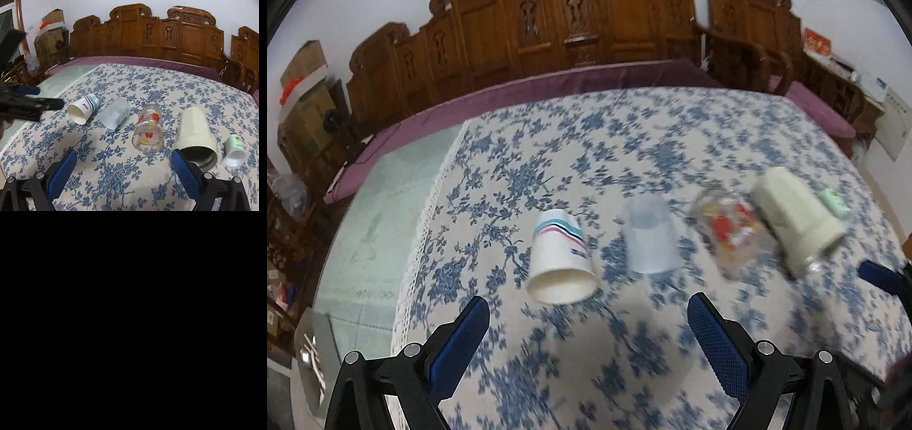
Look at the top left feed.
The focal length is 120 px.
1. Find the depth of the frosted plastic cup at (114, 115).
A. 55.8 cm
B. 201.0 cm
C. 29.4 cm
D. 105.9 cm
C
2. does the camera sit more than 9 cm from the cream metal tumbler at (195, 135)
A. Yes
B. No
A
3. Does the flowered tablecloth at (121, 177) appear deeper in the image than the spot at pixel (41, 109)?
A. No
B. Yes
B
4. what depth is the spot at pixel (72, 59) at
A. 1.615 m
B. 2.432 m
A
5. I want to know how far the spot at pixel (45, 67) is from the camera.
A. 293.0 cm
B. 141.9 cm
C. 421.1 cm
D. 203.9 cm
B
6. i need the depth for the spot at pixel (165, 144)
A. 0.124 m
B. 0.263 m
B
